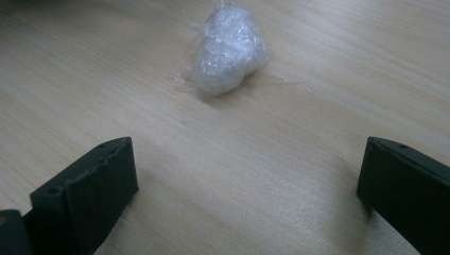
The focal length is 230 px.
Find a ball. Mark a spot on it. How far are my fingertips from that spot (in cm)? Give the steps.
Where the fingertips would meet: pixel (242, 140), depth ~ 11.2 cm
Ball: pixel (225, 50), depth ~ 10.9 cm
Forward = object depth - fingertip depth = 10.9 - 11.2 = -0.3 cm
Right of the fingertips ~ -0.8 cm
Down from the fingertips ~ -4.3 cm
Distance = sqrt(forward**2 + right**2 + down**2) = sqrt((-0.3)**2 + (-0.8)**2 + (-4.3)**2) = 4.4 cm
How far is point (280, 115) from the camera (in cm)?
11.7
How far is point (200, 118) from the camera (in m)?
0.12
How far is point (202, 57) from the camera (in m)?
0.11
